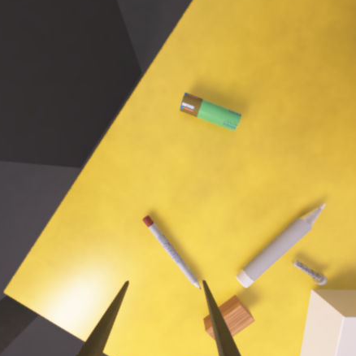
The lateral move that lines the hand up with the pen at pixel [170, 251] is 4 mm to the right.
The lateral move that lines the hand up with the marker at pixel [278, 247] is 135 mm to the right.
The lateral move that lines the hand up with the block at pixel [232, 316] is 83 mm to the right.
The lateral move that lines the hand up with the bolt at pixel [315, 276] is 191 mm to the right.
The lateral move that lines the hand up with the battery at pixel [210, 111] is 47 mm to the right.
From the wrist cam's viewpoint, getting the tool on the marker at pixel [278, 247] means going up.
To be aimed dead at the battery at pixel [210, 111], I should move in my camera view up.
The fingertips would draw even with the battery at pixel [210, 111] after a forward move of 35 mm.
